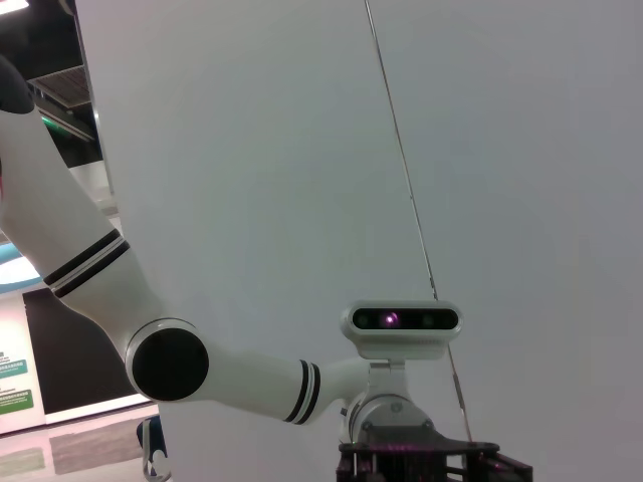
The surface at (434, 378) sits 0.82 meters from the camera.
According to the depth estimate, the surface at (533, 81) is 0.82 meters from the camera.
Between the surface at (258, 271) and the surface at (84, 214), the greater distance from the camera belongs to the surface at (258, 271).
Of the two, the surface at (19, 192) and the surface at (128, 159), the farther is the surface at (128, 159).
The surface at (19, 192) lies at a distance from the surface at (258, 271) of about 0.42 meters.
